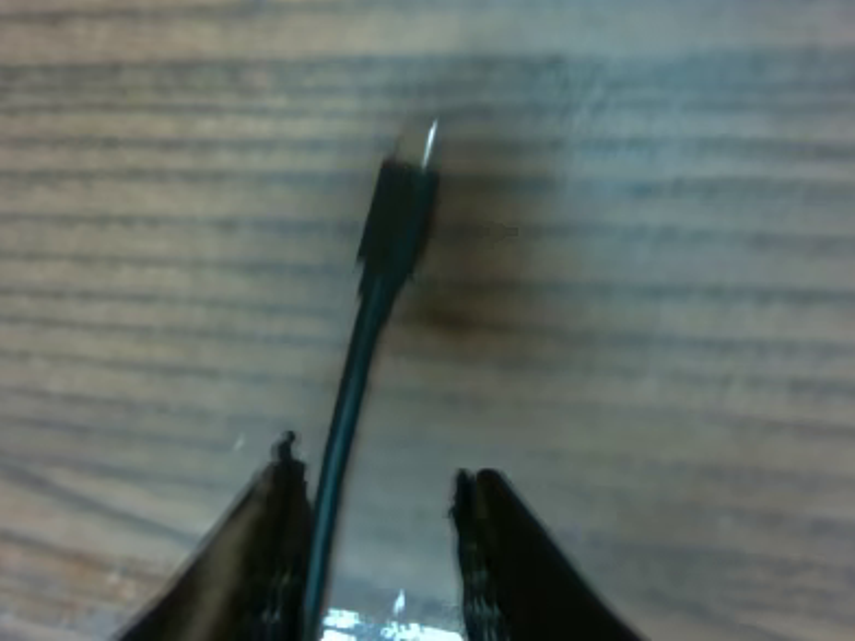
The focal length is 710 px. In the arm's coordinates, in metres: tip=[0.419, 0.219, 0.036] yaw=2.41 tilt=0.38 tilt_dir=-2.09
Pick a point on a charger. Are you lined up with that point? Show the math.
Charger: at (364, 335)
Where the gripper would land: (419, 410)
Gap right in the picture ≈ -0.011 m
Gap up in the picture ≈ 0.015 m
Picture right, in the arm's axes = (cos(yaw), sin(yaw)) = (cos(2.41), sin(2.41)) = (-0.744, 0.668)
Picture up, in the arm's axes = (-sin(yaw), cos(yaw)) = (-0.668, -0.744)
Move = gap right · picture right + gap up · picture up = -0.011 · (-0.744, 0.668) + 0.015 · (-0.668, -0.744) = (-0.002, -0.019) m
Goal = tip + move = (0.419, 0.219) + (-0.002, -0.019) = (0.417, 0.200) m
Length of the move = √((-0.002)² + (-0.019)²) = 0.019 m
Lined up (within 0.02 m)? 0.019 < 0.02, so yes
